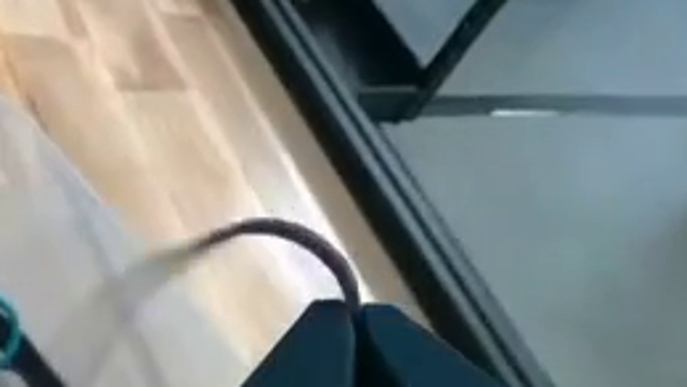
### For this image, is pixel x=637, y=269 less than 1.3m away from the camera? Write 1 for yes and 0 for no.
0

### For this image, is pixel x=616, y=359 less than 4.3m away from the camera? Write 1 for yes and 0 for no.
1

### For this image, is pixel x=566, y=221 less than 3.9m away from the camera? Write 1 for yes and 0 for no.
1

